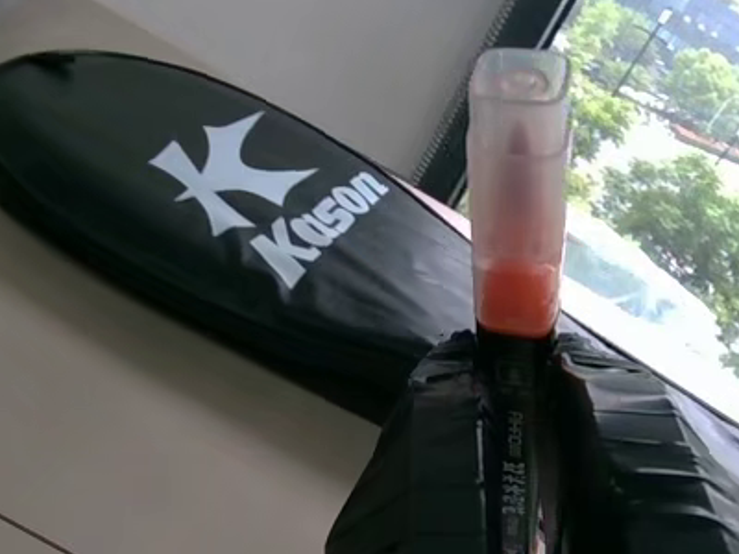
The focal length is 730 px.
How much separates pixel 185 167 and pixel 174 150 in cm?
1.3

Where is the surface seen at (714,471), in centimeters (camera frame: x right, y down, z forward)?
(3.1, 1.7, 6.1)

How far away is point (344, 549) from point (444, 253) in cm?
33.8

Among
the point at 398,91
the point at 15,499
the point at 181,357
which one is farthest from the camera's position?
the point at 398,91

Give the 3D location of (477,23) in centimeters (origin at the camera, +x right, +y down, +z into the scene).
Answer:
(10.4, -24.3, 70.0)

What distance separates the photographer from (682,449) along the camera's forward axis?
64mm

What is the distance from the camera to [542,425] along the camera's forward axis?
90mm

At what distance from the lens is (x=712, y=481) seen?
0.060 meters

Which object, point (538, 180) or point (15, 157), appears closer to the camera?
point (538, 180)

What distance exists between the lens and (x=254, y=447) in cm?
28.4

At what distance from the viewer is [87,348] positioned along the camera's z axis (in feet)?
0.960

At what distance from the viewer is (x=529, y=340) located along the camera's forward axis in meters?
0.090

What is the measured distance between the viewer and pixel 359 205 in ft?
1.312

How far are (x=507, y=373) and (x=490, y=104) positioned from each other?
0.033m

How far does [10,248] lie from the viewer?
0.319m

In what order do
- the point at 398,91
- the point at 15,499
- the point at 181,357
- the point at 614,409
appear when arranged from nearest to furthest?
the point at 614,409 → the point at 15,499 → the point at 181,357 → the point at 398,91

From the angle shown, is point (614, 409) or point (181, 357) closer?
point (614, 409)

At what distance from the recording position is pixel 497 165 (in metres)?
0.085

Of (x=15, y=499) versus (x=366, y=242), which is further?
(x=366, y=242)

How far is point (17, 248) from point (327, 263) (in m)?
0.131

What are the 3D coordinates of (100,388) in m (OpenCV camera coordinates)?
(-0.100, 0.042, 0.279)

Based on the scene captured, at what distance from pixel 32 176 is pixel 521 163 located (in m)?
0.287
